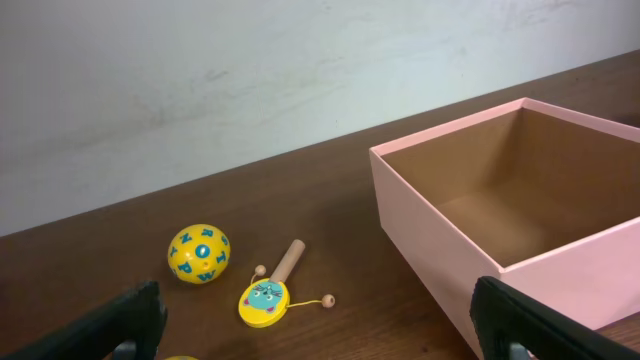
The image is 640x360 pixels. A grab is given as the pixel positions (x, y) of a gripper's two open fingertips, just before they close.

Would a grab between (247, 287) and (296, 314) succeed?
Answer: Yes

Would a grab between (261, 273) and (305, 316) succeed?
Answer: No

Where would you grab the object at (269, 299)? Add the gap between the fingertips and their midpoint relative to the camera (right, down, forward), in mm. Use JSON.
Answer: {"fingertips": [[240, 287], [304, 314]], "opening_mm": 85, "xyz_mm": [-50, 117, 319]}

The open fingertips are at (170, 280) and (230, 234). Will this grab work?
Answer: Yes

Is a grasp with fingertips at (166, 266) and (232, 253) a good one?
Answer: Yes

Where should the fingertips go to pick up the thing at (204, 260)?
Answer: [[163, 277], [237, 237]]

